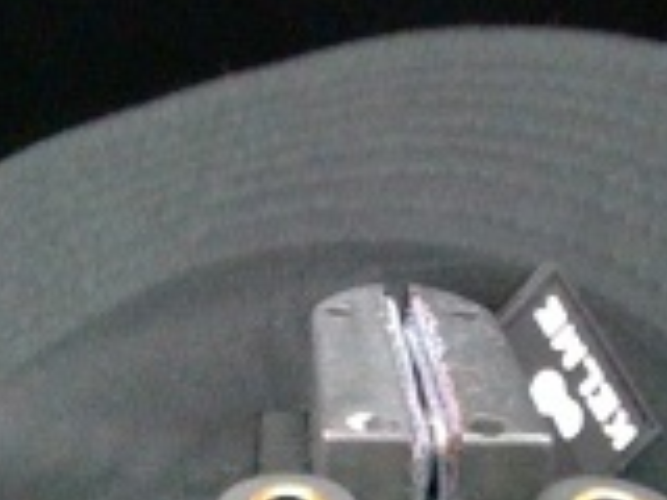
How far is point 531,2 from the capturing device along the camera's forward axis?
51.74 inches

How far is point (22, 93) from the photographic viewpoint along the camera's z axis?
108.1cm

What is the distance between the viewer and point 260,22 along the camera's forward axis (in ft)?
3.796

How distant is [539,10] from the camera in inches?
52.43

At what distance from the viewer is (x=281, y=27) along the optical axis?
1.171m
